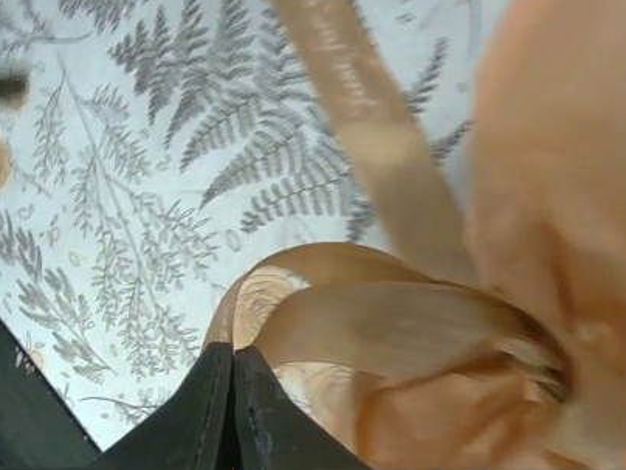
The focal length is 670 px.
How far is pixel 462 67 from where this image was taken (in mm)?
227

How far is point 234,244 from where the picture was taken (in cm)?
26.8

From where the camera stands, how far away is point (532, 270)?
0.176 meters

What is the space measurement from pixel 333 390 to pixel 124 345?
5.12 inches

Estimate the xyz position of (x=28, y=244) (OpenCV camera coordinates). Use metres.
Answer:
(-0.142, 0.004, 0.320)

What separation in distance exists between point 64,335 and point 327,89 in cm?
17.4

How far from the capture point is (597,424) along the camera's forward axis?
0.535ft

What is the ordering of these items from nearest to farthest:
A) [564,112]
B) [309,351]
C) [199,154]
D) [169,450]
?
1. [169,450]
2. [564,112]
3. [309,351]
4. [199,154]

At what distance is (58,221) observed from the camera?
0.310m

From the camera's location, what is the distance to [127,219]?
0.292m

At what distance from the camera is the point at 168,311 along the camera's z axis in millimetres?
285

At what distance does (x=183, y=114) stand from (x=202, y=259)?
0.198 ft

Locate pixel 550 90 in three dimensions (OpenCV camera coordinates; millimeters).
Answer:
(50, -30, 150)

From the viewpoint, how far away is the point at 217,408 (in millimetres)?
100

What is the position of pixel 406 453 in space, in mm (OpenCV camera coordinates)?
(26, 61, 189)

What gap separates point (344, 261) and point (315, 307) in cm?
1.7

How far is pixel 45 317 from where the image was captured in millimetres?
319

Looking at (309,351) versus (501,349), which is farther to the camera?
(309,351)

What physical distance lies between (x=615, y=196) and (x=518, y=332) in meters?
0.046

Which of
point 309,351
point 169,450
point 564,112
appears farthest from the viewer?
point 309,351

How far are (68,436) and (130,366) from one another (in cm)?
5.8

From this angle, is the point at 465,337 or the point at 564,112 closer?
the point at 564,112

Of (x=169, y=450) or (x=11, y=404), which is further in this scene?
(x=11, y=404)
